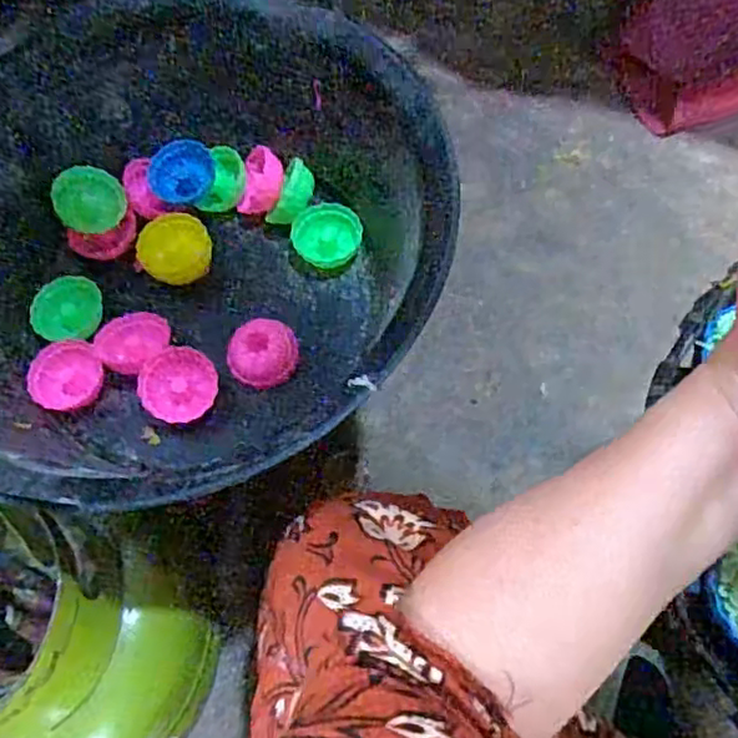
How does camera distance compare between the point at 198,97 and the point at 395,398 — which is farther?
the point at 395,398

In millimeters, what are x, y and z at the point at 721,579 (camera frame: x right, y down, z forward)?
(161, 96, 327)

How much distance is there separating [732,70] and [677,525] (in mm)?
922

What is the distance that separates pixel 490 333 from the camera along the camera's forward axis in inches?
32.53

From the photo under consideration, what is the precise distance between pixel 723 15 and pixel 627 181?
27.8cm

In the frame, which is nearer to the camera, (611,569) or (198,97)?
(611,569)

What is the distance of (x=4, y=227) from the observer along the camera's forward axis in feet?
1.934

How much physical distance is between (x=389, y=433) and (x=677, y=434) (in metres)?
0.507

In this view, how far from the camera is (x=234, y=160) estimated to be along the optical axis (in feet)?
2.128

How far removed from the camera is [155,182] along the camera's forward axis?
650 mm

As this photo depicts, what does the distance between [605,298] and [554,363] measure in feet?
0.343

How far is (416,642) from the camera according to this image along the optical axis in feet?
0.879

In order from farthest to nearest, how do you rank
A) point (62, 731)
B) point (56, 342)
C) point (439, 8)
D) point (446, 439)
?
point (439, 8), point (446, 439), point (56, 342), point (62, 731)

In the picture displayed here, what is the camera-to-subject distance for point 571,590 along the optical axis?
0.869 feet

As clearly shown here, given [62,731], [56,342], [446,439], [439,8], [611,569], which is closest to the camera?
[611,569]

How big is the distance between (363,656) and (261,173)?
0.476 m

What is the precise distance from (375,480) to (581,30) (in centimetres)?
68.7

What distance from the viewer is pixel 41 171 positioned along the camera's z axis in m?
0.603

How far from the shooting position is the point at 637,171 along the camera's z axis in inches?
35.68

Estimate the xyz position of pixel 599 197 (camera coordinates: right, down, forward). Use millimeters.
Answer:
(288, -215, 899)

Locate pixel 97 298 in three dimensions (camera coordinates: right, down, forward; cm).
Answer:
(-23.9, -6.2, 63.2)

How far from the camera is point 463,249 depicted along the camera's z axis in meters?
0.859

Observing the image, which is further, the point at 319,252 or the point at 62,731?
the point at 319,252
